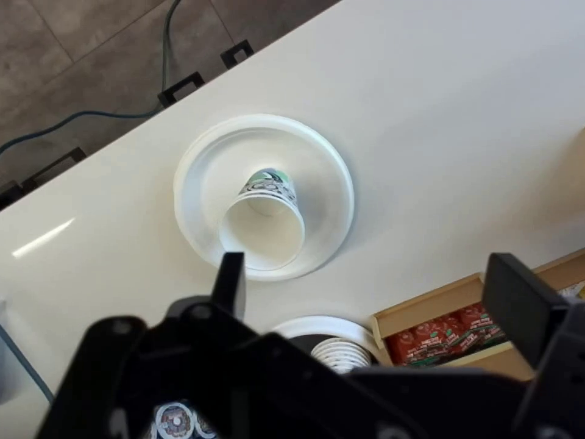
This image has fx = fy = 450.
Euclidean pixel 358,199–the plate at 326,189: 4.4 centimeters
the plate at 326,189 depth (from camera): 55.8 centimeters
camera depth of pixel 222,117: 53.1 centimeters
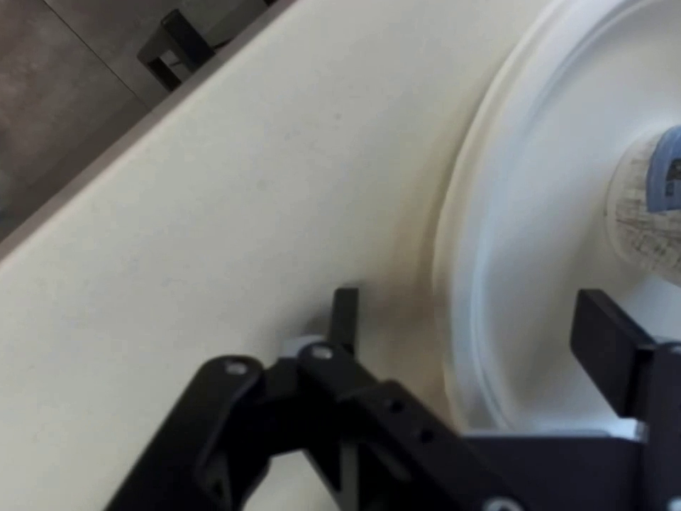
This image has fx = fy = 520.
Euclidean pixel 452,439–the plate at 515,220: 11.8 centimeters
pixel 240,277 depth (from camera): 15.5 centimeters
camera depth of the plate at 515,220: 18.5 centimeters
